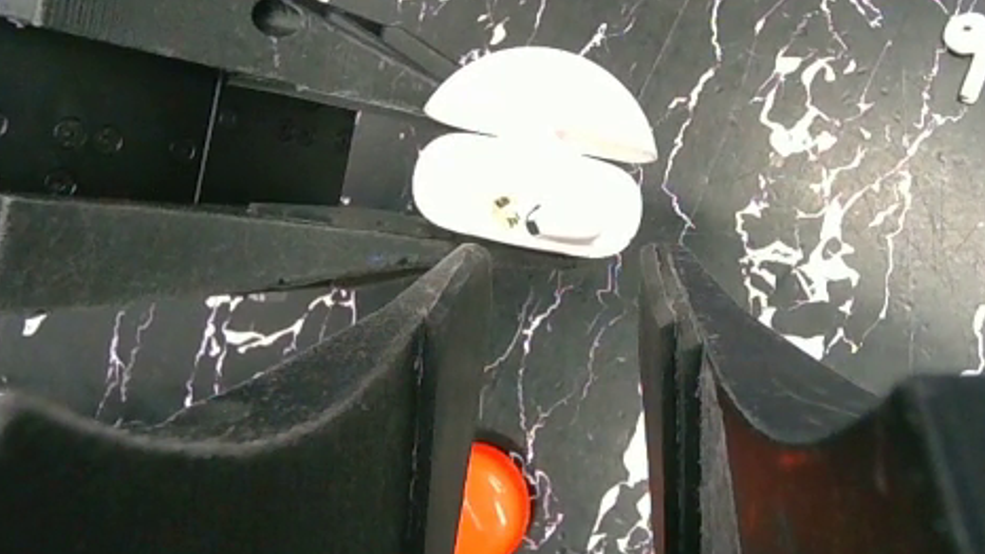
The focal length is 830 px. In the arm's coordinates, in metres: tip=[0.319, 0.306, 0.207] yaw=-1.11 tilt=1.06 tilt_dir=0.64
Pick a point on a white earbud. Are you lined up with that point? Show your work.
White earbud: pixel (971, 37)
Where the gripper would land, going straight down: (602, 264)
Offset right in the picture ~ 0.098 m
Offset up in the picture ~ 0.087 m
Picture right, in the arm's axes = (cos(yaw), sin(yaw)) = (cos(-1.11), sin(-1.11)) = (0.445, -0.896)
Picture up, in the arm's axes = (-sin(yaw), cos(yaw)) = (0.896, 0.445)
Move = offset right * picture right + offset up * picture up = 0.098 * (0.445, -0.896) + 0.087 * (0.896, 0.445) = (0.122, -0.049) m
Goal = tip + move = (0.319, 0.306) + (0.122, -0.049) = (0.441, 0.257) m
Distance to move = sqrt(0.122**2 + (-0.049)**2) = 0.131 m
Lined up (within 0.02 m)? 0.131 >= 0.02, so no
